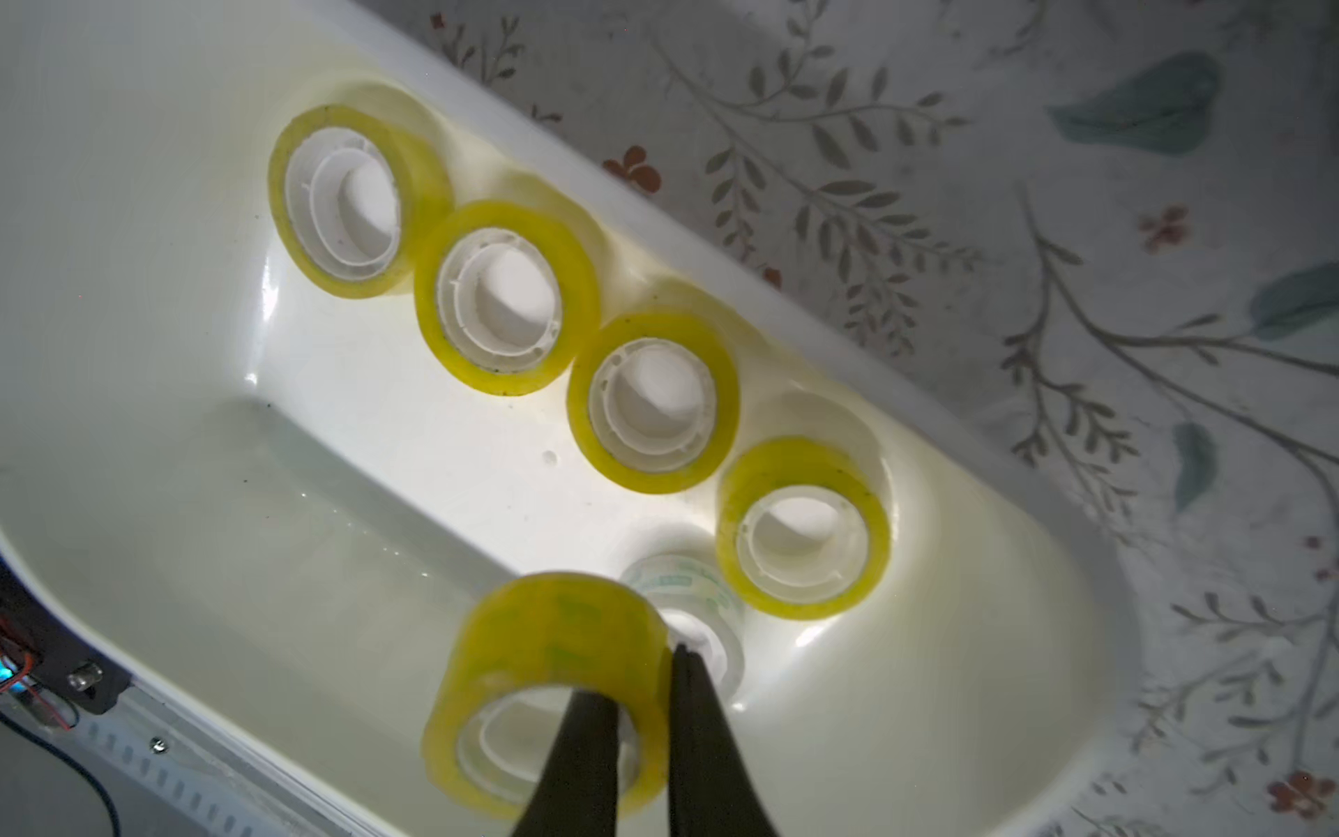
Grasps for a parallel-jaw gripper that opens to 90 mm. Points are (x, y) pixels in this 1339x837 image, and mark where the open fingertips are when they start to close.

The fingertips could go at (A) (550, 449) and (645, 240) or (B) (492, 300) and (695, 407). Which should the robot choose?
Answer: A

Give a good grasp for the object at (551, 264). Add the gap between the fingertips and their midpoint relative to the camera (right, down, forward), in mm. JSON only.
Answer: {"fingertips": [[479, 405], [582, 183]], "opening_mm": 72, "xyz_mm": [-37, -29, 140]}

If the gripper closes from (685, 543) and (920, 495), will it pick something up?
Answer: Yes

